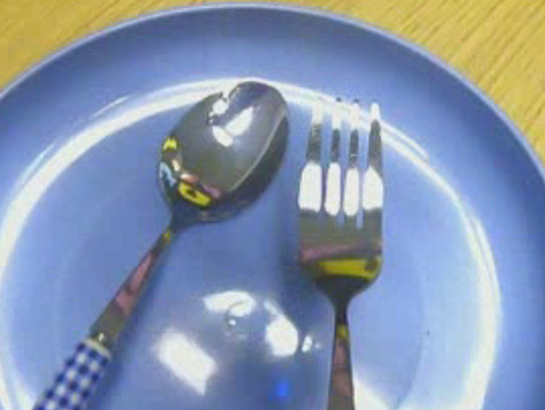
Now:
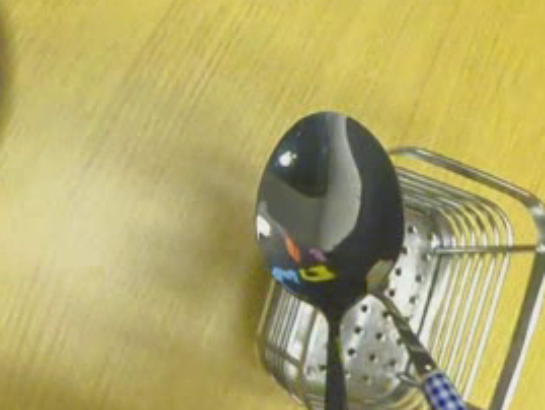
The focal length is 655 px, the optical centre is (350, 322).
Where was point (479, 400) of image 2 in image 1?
out of view
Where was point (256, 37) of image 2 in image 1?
out of view
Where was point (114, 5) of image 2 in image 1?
out of view
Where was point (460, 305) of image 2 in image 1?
out of view
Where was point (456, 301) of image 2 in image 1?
out of view
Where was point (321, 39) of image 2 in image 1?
out of view
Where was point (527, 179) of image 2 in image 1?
out of view
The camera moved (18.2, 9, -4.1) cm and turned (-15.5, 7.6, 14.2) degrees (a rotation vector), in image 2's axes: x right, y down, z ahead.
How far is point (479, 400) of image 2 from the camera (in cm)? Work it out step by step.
In image 1: out of view, so can't triangulate
Depth: about 33.0 cm
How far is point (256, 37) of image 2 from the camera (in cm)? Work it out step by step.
In image 1: out of view, so can't triangulate
Depth: about 28.3 cm
